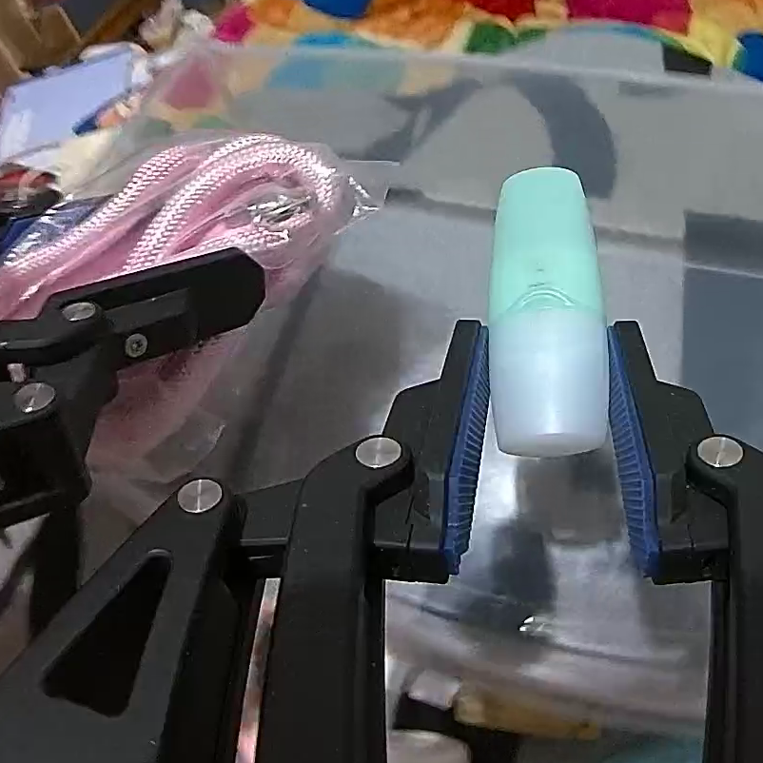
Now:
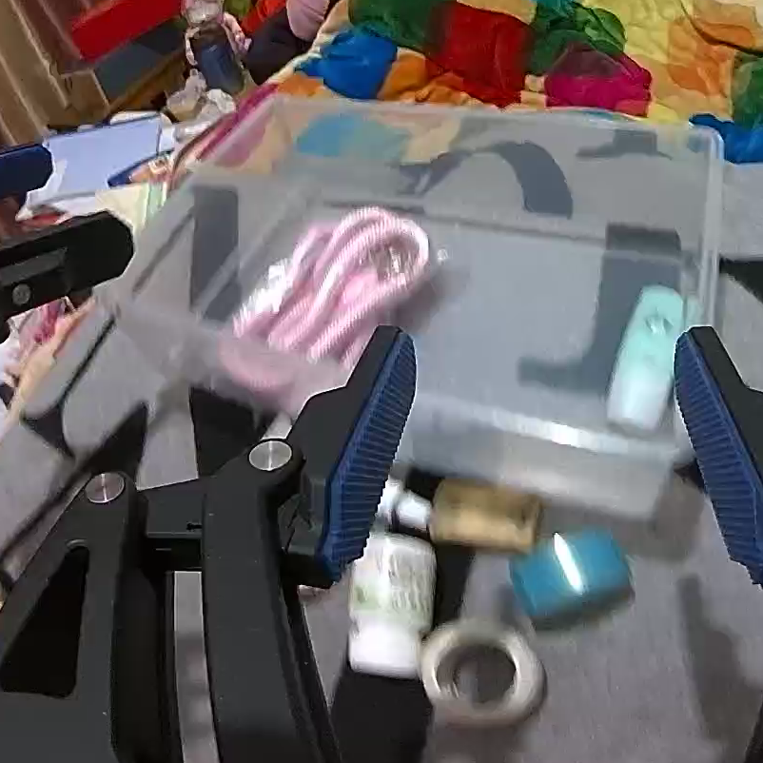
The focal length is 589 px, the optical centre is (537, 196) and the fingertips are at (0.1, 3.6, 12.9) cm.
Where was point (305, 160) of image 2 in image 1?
[282, 94]
